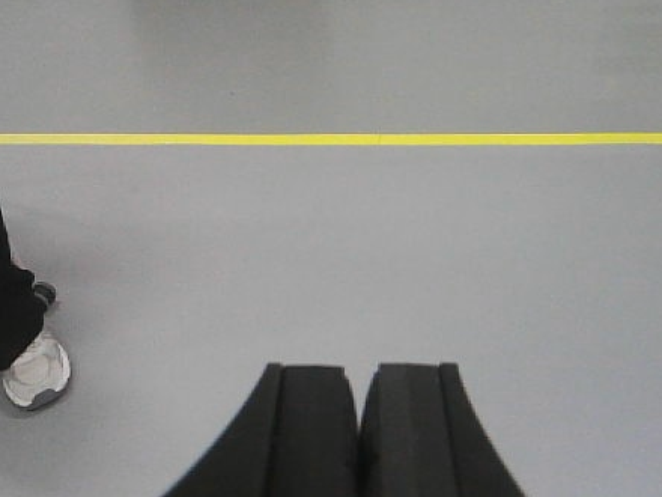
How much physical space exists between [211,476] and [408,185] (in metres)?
1.639

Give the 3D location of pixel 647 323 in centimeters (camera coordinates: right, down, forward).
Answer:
(56.8, 13.4, 131.5)

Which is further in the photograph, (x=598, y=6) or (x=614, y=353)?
(x=598, y=6)

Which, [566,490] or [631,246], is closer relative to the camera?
[566,490]

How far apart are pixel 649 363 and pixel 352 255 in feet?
1.971

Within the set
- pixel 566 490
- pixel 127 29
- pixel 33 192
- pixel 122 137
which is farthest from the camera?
pixel 127 29

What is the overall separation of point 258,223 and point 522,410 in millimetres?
730

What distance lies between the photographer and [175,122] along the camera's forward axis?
205.7cm

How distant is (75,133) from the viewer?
205.1 centimetres

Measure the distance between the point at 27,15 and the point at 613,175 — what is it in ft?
7.213

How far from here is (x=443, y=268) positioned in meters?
1.476

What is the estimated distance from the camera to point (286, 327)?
1385 millimetres

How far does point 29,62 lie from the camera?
2452 millimetres

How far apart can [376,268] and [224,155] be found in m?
0.608

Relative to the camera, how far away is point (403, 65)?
7.349 feet

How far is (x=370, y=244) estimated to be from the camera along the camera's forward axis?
61.32 inches

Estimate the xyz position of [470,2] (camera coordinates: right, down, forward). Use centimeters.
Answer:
(49.4, -87.6, 259.5)

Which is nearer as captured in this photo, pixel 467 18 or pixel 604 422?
pixel 604 422

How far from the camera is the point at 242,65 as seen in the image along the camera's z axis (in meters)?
2.326

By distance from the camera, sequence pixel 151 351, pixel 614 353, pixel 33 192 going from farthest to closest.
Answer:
pixel 33 192
pixel 151 351
pixel 614 353

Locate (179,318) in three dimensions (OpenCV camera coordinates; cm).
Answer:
(-28.6, 13.2, 142.9)

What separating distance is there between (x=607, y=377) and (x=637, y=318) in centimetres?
16.1

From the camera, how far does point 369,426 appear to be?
4.43 inches
